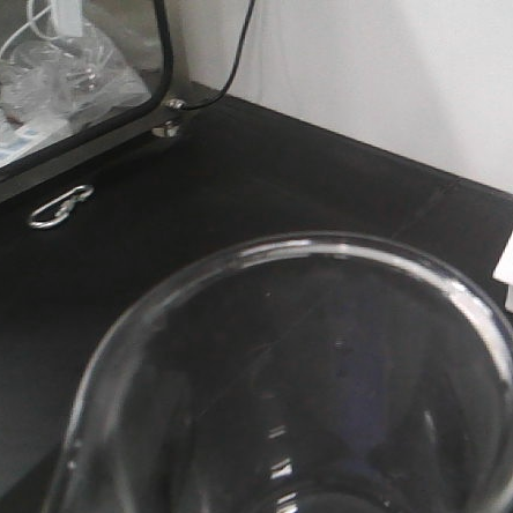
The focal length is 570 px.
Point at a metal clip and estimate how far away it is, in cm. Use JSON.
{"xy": [80, 193], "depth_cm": 72.6}
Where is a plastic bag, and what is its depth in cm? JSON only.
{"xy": [72, 80], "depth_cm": 78.2}
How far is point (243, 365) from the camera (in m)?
0.11
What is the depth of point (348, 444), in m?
0.12
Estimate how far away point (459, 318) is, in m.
0.10
